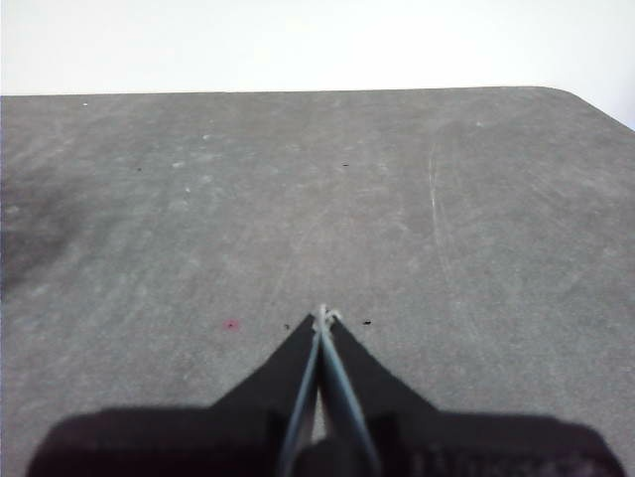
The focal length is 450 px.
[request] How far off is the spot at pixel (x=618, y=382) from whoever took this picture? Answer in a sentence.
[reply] The estimated depth of the spot at pixel (x=618, y=382) from the camera is 0.257 metres.
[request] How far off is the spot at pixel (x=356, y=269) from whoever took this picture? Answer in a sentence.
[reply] The estimated depth of the spot at pixel (x=356, y=269) from the camera is 0.344 metres.
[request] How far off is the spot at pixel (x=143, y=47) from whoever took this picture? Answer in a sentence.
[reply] The estimated depth of the spot at pixel (x=143, y=47) from the camera is 0.674 metres.
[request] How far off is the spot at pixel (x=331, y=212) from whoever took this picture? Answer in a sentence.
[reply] The estimated depth of the spot at pixel (x=331, y=212) from the camera is 0.414 metres.
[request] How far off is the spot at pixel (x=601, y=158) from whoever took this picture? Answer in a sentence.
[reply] The estimated depth of the spot at pixel (x=601, y=158) from the camera is 0.501 metres.
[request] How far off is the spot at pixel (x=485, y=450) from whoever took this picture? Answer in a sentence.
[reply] The estimated depth of the spot at pixel (x=485, y=450) from the camera is 0.053 metres.
